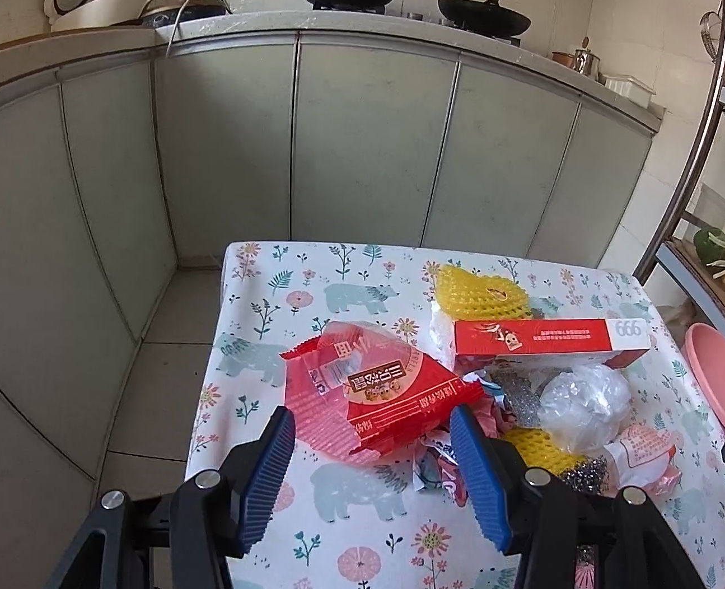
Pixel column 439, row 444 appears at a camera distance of 6.3 inches.
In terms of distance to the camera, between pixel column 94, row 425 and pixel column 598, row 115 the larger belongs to pixel column 598, row 115.
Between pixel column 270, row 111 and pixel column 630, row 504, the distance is 36.1 inches.
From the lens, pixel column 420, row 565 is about 5.5 inches away.
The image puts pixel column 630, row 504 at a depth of 2.0 inches.
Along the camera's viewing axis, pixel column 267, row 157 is 33.0 inches out.
